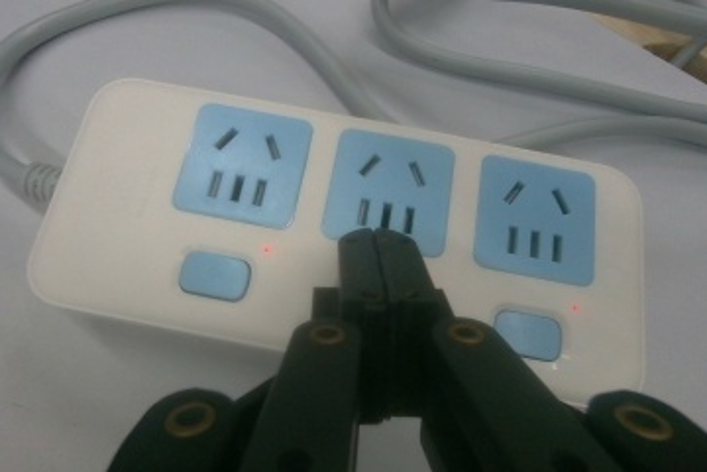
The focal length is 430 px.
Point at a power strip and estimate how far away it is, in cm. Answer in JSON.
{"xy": [218, 183], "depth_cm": 11.9}
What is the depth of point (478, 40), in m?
0.172
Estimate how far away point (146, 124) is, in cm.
12.4
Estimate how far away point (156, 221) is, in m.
0.116
